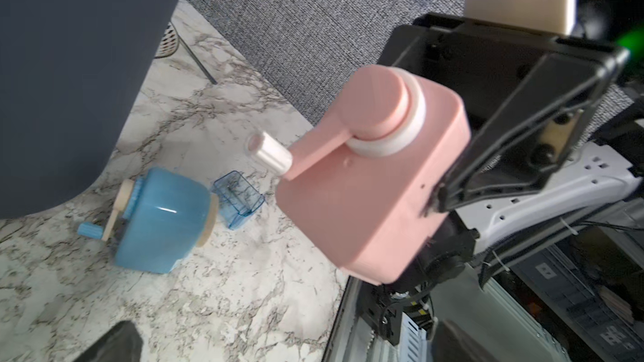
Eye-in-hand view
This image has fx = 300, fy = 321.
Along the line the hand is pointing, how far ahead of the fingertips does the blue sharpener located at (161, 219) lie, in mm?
129 mm
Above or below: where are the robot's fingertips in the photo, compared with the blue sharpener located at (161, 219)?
below
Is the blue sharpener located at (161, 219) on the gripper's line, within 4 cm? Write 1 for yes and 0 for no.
0
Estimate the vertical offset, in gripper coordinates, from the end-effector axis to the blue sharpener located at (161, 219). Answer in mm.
down 55 mm
